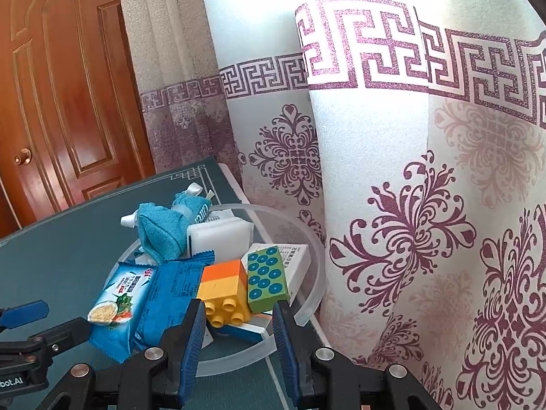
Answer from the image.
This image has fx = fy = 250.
Would a 1cm slot accommodate the green dotted block at pixel (267, 280) widthwise? Write 1 for yes and 0 for no. 0
Distance of the orange-yellow block at pixel (222, 290) from the lens? 17.3cm
